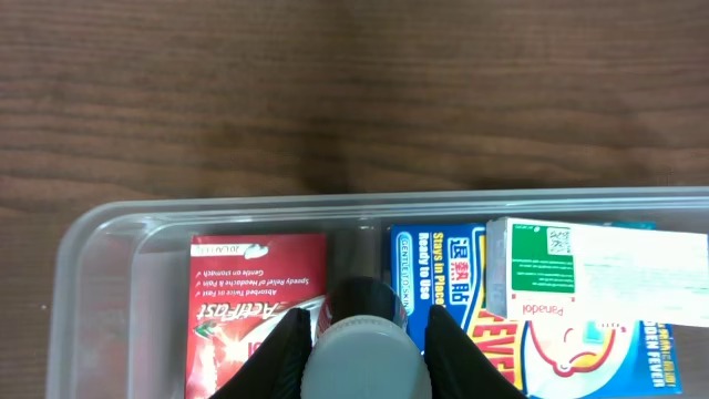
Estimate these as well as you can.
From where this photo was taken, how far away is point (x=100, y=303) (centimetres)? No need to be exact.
~13 cm
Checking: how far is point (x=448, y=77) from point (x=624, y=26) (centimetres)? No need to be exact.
~15 cm
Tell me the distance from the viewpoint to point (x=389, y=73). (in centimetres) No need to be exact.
~24 cm
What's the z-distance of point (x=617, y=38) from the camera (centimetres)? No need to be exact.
~27 cm
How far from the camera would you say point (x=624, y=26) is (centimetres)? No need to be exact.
~27 cm
